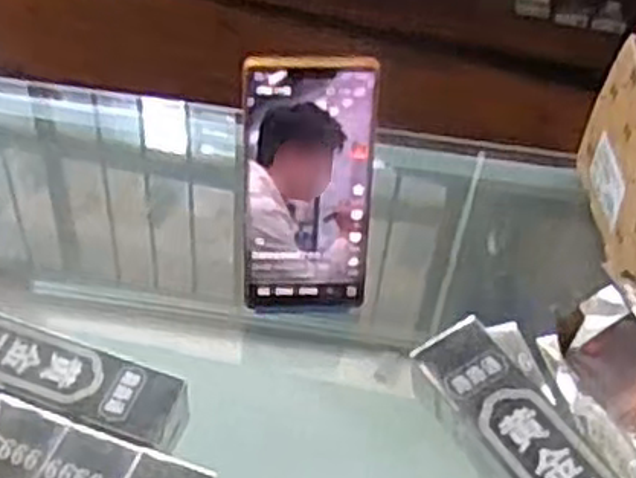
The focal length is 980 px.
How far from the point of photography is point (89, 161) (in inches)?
98.68

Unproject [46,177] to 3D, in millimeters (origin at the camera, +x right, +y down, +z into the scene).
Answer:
(-711, -159, 2557)

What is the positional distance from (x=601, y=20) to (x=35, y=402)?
119.2 centimetres

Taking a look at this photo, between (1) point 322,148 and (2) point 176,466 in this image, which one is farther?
(1) point 322,148

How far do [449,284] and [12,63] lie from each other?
1.172 metres

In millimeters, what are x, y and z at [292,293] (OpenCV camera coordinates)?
(-16, 33, 590)

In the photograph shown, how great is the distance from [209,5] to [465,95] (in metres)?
0.488

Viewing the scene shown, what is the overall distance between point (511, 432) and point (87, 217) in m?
2.285

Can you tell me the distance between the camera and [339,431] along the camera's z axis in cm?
88.2

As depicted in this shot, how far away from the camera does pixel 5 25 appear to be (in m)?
1.669

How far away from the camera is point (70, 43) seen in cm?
167.6

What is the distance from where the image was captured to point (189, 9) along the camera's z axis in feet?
5.275

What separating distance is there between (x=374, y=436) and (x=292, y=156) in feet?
1.286

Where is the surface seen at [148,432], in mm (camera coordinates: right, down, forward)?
(-87, 99, 496)

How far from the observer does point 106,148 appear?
248.6 cm

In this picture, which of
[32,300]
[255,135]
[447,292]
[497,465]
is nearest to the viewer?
[497,465]

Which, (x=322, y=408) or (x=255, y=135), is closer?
(x=255, y=135)

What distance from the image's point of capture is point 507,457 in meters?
0.459

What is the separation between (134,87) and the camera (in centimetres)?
174.5

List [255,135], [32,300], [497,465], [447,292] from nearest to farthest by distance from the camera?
[497,465], [255,135], [32,300], [447,292]

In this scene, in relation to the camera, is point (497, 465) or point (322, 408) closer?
point (497, 465)

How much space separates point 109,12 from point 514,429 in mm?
1325

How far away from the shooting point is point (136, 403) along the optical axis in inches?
19.86
